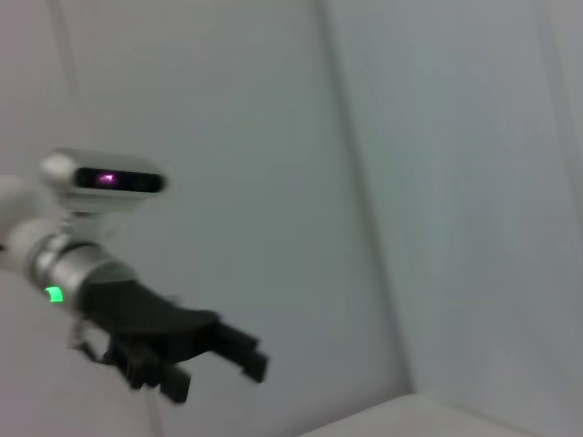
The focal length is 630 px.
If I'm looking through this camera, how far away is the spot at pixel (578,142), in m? 0.51 m
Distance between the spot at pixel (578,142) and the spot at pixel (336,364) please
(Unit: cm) 48 cm
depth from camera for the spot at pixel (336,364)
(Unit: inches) 35 in
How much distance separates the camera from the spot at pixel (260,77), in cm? 84 cm
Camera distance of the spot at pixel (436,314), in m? 0.79 m
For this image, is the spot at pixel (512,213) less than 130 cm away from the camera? yes
